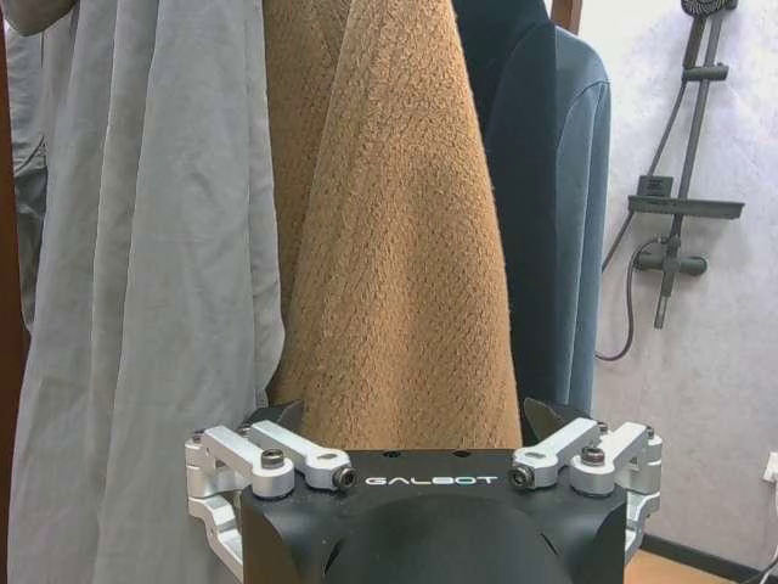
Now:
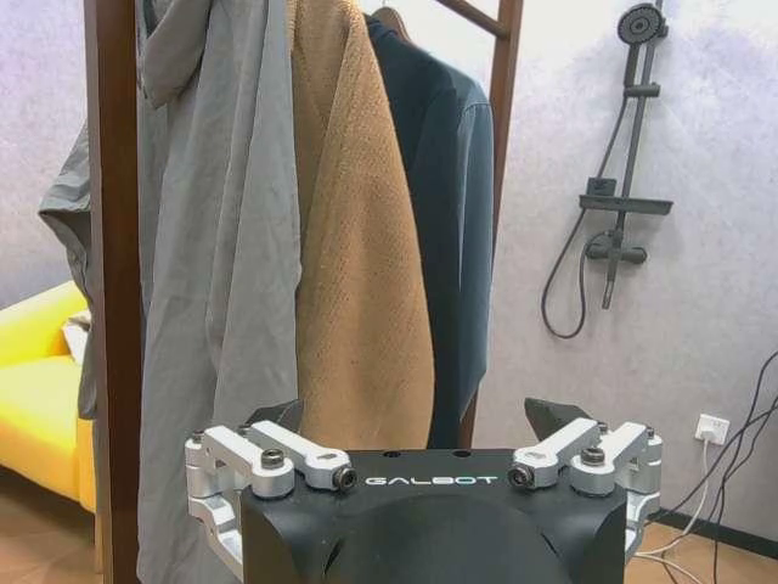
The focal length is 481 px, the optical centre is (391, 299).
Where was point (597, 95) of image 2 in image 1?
[649, 79]
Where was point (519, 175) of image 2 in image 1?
hidden
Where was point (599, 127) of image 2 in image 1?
[651, 117]
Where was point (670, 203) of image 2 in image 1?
[740, 205]
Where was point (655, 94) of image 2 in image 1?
[722, 77]
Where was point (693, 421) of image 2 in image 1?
[762, 460]
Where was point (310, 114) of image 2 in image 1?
[304, 37]
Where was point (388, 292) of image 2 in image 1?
[454, 381]
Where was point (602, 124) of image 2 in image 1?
[654, 114]
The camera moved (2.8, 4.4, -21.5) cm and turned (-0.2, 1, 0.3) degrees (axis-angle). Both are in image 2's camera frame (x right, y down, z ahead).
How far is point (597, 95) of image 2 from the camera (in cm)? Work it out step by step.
Match in image 1: (649, 79)
Lens distortion: small
With the camera's turn undone = (649, 79) rotated by (0.2, -1, -0.3) degrees = (638, 78)
Parallax in x = 638 - 597 = 41 px
Pixels from centre = 638 - 391 = 247 px
Depth = (focal length · move right - pixels from centre · move ahead) / parallax = (481 · 2.8 - 247 · (-21.5)) / 41 = (1346.8 - (-5310.5)) / 41 = 6657.3 / 41 = 162.4 cm
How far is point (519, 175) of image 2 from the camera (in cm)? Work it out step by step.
Match in image 1: hidden, so can't triangulate
Depth by eye ≈ 178.2 cm
